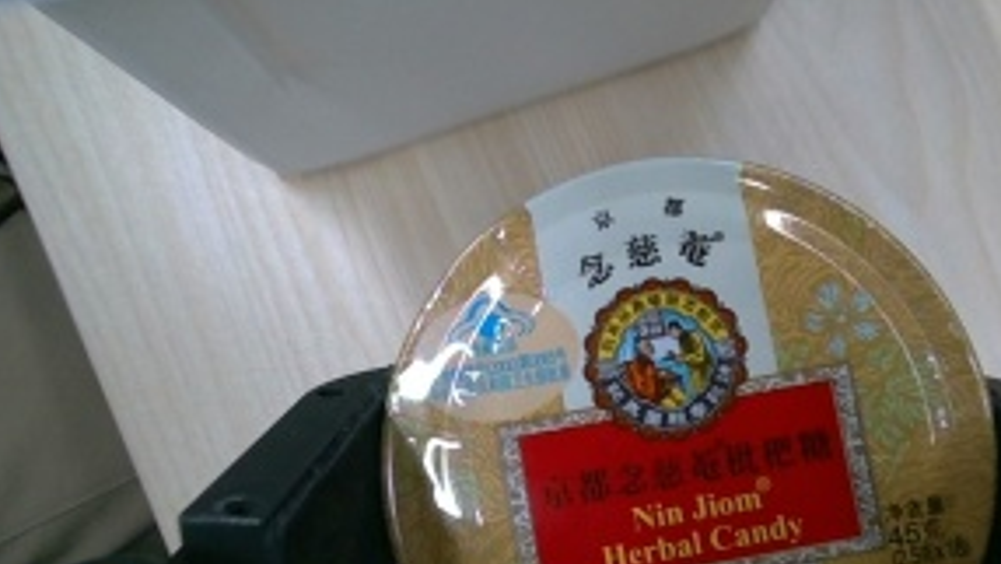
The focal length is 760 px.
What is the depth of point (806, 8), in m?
0.231
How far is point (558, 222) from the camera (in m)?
0.082
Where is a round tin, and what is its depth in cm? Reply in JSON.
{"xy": [694, 436], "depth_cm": 8.1}
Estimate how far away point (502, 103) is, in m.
0.212
